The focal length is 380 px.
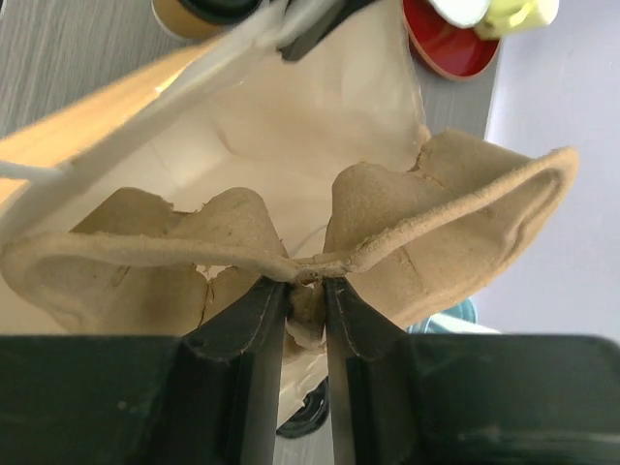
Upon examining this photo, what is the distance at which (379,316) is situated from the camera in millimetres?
94

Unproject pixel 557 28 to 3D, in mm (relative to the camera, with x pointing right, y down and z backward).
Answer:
(451, -373, -688)

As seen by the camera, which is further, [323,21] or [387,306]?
[387,306]

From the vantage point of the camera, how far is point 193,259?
116 millimetres

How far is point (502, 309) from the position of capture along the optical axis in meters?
0.671

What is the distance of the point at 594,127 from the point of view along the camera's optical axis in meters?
0.611

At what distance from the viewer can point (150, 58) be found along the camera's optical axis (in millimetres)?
370

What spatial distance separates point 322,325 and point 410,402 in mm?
96

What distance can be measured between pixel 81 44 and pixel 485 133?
2.183 ft

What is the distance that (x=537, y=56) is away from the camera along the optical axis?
707 millimetres

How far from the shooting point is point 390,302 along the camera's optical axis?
0.172m

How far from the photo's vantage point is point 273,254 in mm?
118

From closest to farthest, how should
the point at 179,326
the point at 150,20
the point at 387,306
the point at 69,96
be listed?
the point at 179,326 < the point at 387,306 < the point at 69,96 < the point at 150,20

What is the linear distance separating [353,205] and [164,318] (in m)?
0.085

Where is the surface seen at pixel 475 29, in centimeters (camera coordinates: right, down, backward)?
(28.6, -35.4, -65.7)

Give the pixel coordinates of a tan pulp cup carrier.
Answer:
(465, 223)

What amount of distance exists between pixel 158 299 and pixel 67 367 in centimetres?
12.1

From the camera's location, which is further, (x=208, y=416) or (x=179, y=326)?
(x=179, y=326)
